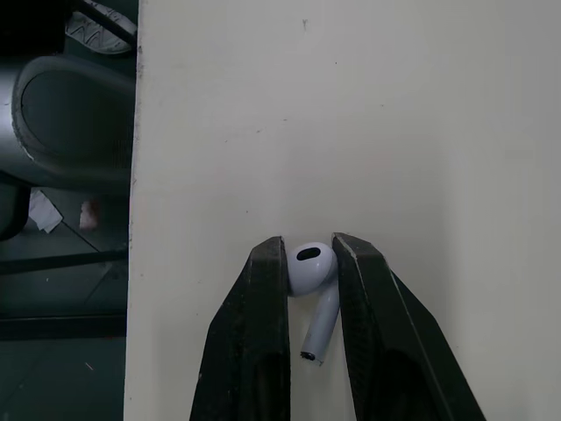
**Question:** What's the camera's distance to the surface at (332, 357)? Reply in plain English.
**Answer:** The surface at (332, 357) has a depth from the camera of 101 millimetres.

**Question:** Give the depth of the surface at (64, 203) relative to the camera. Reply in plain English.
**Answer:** The distance from the camera to the surface at (64, 203) comes out to 826 millimetres.

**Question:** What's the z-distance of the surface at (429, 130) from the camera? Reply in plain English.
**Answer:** The distance from the camera to the surface at (429, 130) is 106 millimetres.

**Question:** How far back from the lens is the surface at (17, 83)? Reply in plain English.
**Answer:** In this image, the depth of the surface at (17, 83) is roughly 215 millimetres.

